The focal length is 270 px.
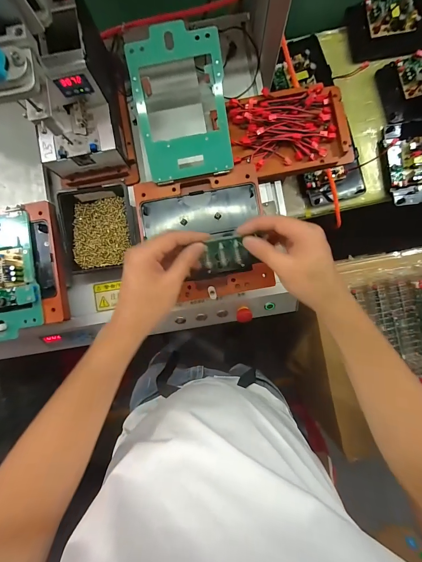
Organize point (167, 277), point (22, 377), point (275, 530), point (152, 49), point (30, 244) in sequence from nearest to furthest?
point (275, 530), point (167, 277), point (152, 49), point (30, 244), point (22, 377)

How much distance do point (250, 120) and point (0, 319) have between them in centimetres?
53.2

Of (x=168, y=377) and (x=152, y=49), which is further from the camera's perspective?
(x=168, y=377)

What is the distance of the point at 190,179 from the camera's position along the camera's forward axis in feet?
1.413

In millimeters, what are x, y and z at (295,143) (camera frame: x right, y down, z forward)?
(148, -240, 471)

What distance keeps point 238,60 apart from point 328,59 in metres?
0.270

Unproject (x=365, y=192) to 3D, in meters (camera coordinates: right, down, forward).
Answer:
(0.355, -0.203, 0.620)

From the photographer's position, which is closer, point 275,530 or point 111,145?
point 275,530

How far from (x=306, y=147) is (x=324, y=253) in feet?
0.881

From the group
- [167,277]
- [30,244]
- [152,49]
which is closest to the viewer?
[167,277]

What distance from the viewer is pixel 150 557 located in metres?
0.208

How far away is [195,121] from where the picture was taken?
18.62 inches

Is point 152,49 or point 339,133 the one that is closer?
point 152,49

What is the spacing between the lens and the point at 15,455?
0.291 m

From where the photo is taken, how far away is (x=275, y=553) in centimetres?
20.9

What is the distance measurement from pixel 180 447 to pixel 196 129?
19.11 inches

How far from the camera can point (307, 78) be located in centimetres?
59.8

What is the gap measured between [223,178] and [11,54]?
0.910ft

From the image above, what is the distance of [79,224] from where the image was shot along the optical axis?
46.9 cm

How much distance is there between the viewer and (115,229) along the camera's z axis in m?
0.462

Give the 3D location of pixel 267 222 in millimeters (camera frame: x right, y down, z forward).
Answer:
(64, -66, 305)

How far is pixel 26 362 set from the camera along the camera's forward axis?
28.29 inches

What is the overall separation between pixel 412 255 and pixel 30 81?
70.2cm
